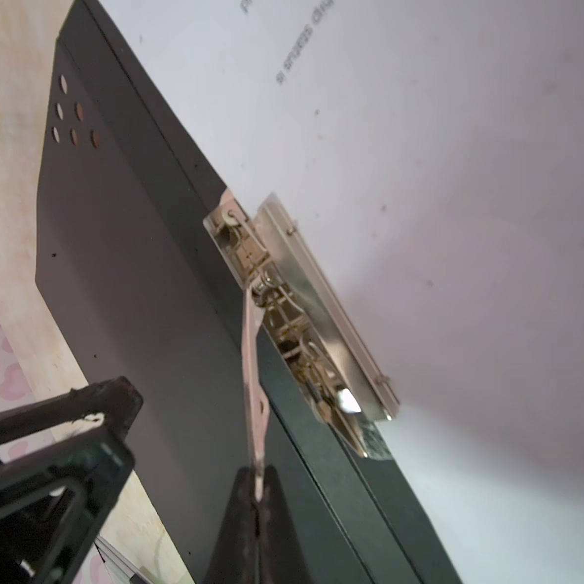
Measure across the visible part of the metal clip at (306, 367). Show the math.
Physical size ≈ 9.2 cm
Endpoints: (213, 211), (358, 454)
Apparent size = sqrt((358 - 213)^2 + (454 - 211)^2) = 283 px
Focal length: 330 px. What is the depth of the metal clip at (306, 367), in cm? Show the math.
Distance from the camera = focal length * physical size / apparent size = 330 * 9.2 / 283 = 10.7 cm
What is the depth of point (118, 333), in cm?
21.4
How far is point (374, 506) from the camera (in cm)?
11.5
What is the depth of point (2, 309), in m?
0.48
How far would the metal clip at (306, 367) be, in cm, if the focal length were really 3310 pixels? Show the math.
Distance from the camera = focal length * physical size / apparent size = 3310 * 9.2 / 283 = 107.6 cm
